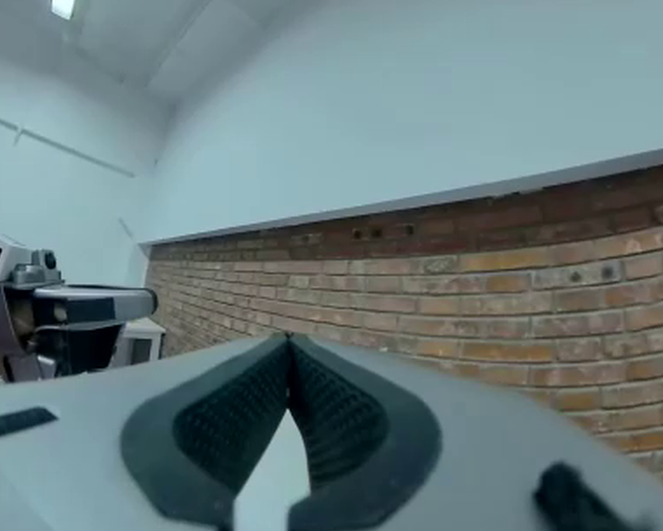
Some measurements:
depth reading for point (191, 105): 7 feet
point (107, 186) distance from lens: 7 feet
distance from point (402, 86) to point (102, 65): 11 feet
